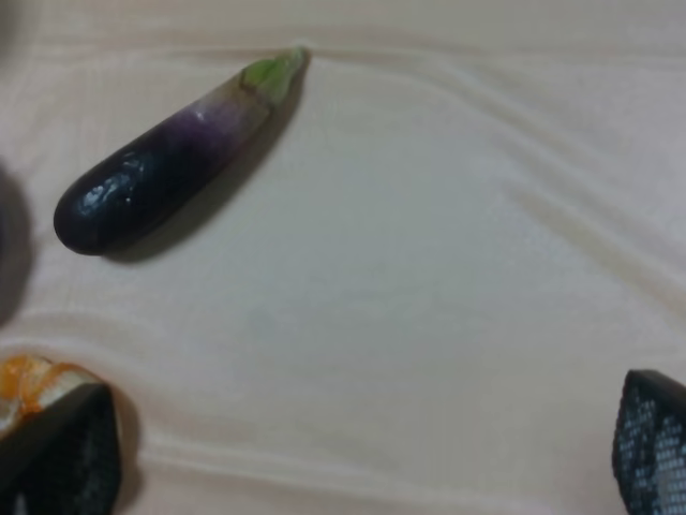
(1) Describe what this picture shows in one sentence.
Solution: A dark purple eggplant lies on a pale cloth, with an orange and white object partly hidden by a dark gripper finger at the lower left and another finger at the lower right.
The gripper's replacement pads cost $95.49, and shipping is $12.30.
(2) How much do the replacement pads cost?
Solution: The replacement pads cost $95.49.
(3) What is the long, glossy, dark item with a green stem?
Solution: An eggplant
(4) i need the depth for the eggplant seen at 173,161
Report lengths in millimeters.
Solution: Roughly 357 mm from the viewpoint.
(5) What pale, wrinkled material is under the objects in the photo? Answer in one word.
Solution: Cloth
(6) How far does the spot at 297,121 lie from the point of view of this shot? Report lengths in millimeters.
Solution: Approximately 392 mm.
